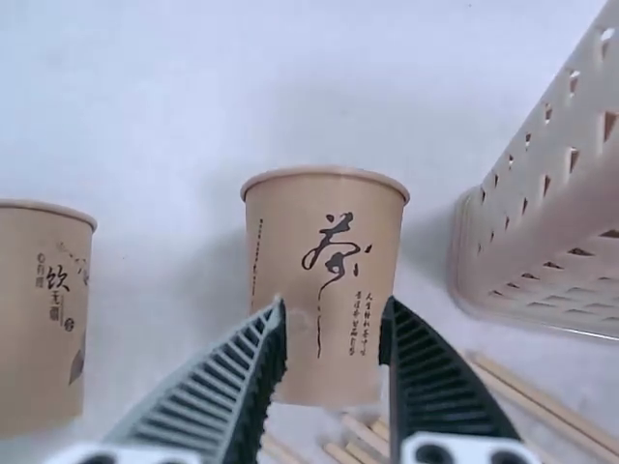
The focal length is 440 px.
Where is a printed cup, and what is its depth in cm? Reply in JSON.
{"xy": [324, 280], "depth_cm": 15.4}
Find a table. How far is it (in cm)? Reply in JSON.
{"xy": [290, 87], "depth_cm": 26.4}
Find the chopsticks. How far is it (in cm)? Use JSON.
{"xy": [521, 386], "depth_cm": 20.3}
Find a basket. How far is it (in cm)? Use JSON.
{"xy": [542, 232], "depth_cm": 13.5}
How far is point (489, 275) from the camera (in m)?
0.18
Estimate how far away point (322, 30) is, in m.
0.28
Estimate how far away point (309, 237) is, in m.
0.16
